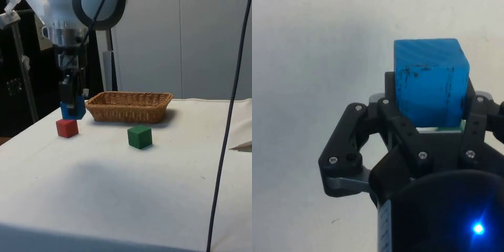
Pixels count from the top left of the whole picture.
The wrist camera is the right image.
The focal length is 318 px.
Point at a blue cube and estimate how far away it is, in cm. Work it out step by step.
Position in the image: (431, 80)
Opposite edges: (395, 83), (467, 83)
Span in the image = 467 - 395 = 72 px
Actual span ≈ 4.1 cm
Distance = focal length · actual span / span in the image = 318 · 4.1 / 72 = 18.1 cm
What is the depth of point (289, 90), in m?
0.394
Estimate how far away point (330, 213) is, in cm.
52.6
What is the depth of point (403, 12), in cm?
35.4
